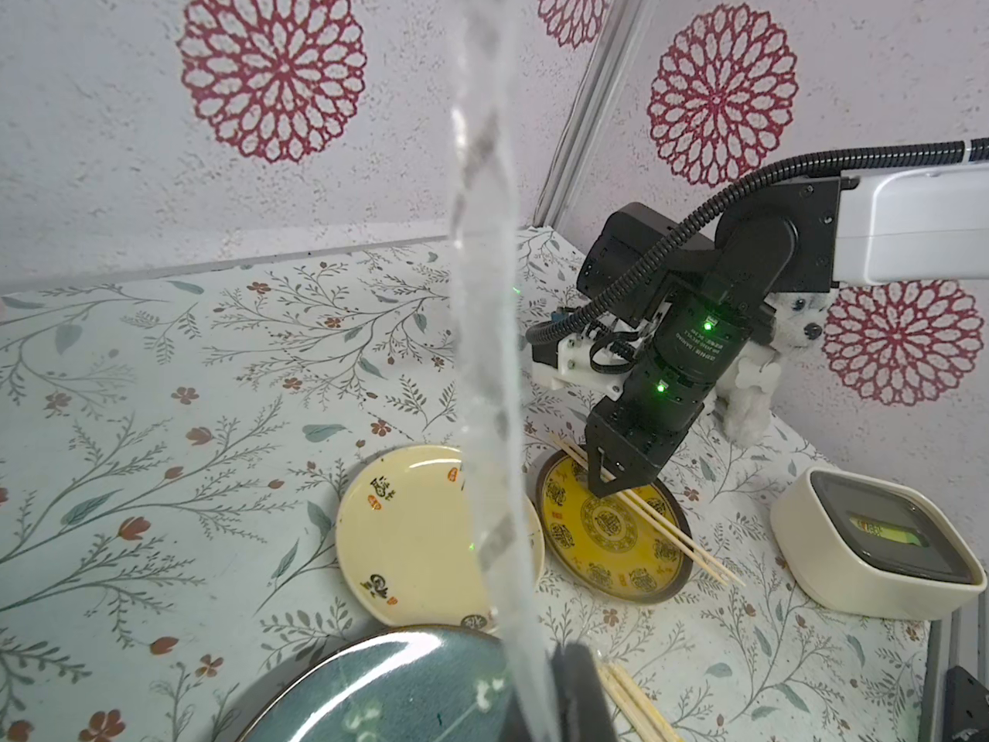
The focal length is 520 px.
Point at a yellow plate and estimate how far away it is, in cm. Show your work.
Location: (607, 545)
Opposite edges: (537, 485), (667, 598)
Size in pixels = sqrt((667 - 537)^2 + (598 - 485)^2) = 172 px
Actual size ≈ 13.7 cm
Depth = focal length * actual size / size in pixels = 520 * 13.7 / 172 = 41.4 cm
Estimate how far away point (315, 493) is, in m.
0.371
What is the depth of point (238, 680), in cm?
28.0
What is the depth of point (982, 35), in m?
0.537
